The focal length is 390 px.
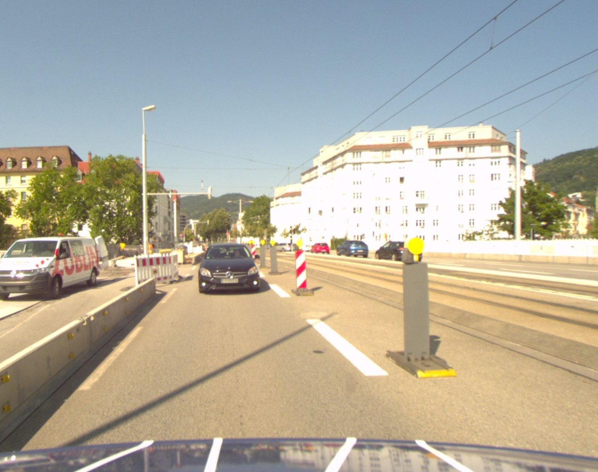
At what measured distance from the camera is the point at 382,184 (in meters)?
82.6

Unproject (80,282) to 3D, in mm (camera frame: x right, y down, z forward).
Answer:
(-7901, 1679, 12892)

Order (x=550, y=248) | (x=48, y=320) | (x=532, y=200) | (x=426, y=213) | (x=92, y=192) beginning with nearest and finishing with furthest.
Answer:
(x=48, y=320) < (x=550, y=248) < (x=92, y=192) < (x=532, y=200) < (x=426, y=213)

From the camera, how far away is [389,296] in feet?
33.1

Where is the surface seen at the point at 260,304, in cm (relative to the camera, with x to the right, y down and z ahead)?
(-104, 173, 985)

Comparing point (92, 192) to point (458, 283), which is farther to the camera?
point (92, 192)

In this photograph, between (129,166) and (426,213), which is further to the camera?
(426,213)

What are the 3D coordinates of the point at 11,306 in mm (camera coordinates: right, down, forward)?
(-8426, 2087, 10043)

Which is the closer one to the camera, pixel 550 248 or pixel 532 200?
pixel 550 248

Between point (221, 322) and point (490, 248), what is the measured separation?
29.4 m

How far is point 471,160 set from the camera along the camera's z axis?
3267 inches

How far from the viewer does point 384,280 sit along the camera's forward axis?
539 inches

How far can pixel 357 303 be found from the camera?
1000cm

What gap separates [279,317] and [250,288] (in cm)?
304

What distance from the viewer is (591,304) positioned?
936 centimetres

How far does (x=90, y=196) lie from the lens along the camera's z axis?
56.8m

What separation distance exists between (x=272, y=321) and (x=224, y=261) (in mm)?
4485

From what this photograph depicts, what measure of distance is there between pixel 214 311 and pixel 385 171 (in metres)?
77.1

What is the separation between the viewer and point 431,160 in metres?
82.7

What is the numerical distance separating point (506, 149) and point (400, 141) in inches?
715

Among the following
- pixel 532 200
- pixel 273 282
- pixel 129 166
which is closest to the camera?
pixel 273 282

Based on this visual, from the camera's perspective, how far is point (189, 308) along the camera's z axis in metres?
9.28

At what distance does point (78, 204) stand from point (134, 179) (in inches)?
396
